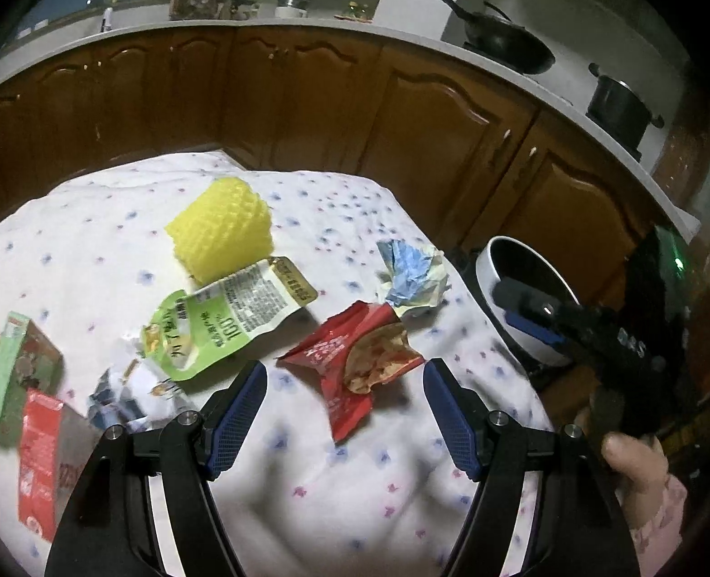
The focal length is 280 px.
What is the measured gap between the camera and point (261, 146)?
43.25 inches

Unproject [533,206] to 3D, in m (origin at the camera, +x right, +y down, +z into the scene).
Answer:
(0.425, -0.194, 0.547)

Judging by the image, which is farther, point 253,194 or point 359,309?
point 253,194

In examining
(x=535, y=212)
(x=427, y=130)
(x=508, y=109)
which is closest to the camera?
(x=508, y=109)

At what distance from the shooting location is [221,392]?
0.087 metres

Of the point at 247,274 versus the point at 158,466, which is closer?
the point at 158,466

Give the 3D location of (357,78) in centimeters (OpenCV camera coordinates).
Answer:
(1.4, -63.3, 67.3)

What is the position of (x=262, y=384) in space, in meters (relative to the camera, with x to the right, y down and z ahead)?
(-0.038, 0.040, 0.108)

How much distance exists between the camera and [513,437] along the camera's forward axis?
0.064 m

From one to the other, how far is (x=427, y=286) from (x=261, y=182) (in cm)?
23.9

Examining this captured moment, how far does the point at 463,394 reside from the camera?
0.294 feet

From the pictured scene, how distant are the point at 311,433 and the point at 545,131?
695 millimetres

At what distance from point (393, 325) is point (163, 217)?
0.827 feet

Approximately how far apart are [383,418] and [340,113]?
88.5 cm

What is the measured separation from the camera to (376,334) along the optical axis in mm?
145

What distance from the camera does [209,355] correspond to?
0.149m

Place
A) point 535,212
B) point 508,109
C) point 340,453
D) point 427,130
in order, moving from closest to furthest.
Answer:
point 340,453, point 508,109, point 535,212, point 427,130

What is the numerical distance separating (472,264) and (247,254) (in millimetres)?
287

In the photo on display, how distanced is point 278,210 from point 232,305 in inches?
5.86

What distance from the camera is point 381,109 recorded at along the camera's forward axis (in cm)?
68.3

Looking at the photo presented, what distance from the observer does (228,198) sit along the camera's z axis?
0.178 meters

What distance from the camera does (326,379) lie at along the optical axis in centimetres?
15.0
